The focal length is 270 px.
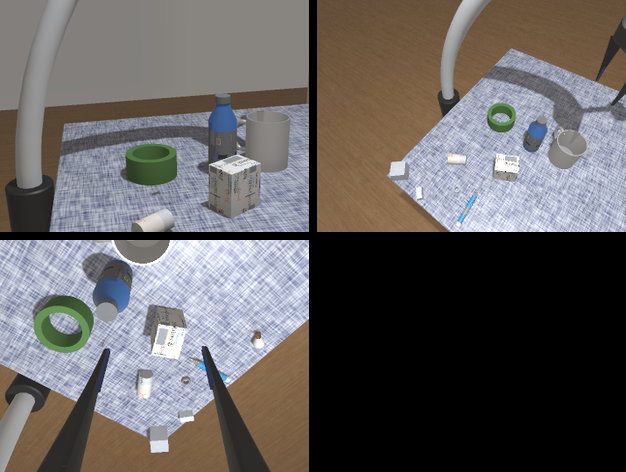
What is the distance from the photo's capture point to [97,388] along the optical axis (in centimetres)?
15.7

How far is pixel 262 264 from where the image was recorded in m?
0.498

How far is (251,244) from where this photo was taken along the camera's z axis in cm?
47.4

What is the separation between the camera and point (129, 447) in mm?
2323

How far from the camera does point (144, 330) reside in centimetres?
57.8

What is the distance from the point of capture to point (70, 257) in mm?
483

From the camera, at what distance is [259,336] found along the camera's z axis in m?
0.573
